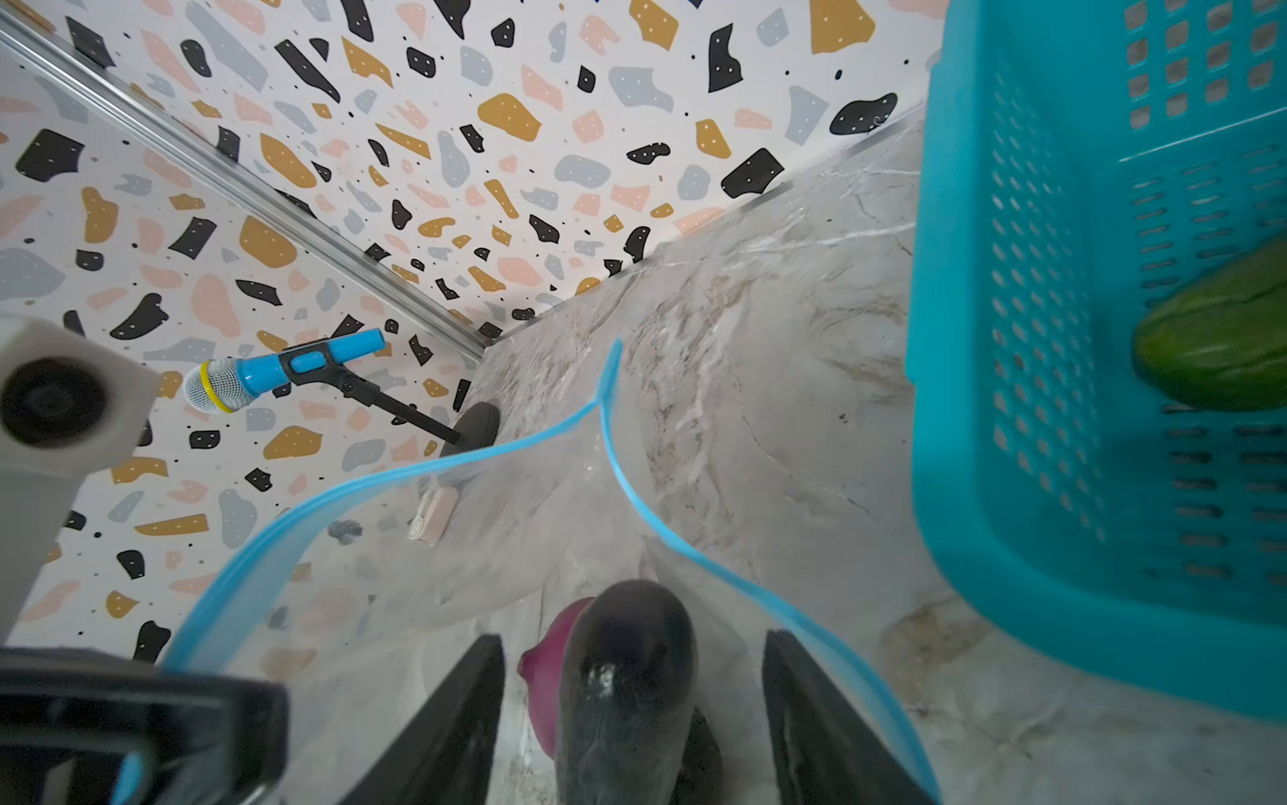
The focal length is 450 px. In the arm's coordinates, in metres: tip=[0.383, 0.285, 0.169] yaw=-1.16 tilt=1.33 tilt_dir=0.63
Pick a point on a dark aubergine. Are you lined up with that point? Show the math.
Dark aubergine: pixel (628, 695)
Where the gripper would land, going straight down: (887, 751)
Offset right in the image: about -0.027 m
Offset up in the image: about 0.002 m
Image right, in the arm's axes = (cos(yaw), sin(yaw)) = (cos(-1.16), sin(-1.16)) = (0.399, -0.917)
Image up, in the arm's axes = (-sin(yaw), cos(yaw)) = (0.917, 0.399)
Move = offset right * image right + offset up * image up = -0.027 * (0.399, -0.917) + 0.002 * (0.917, 0.399) = (-0.009, 0.026) m
New position = tip + move = (0.383, 0.285) + (-0.009, 0.026) = (0.374, 0.311) m
Distance to move = sqrt((-0.009)^2 + 0.026^2) = 0.028 m
Lined up (within 0.02 m)? 0.028 >= 0.02, so no
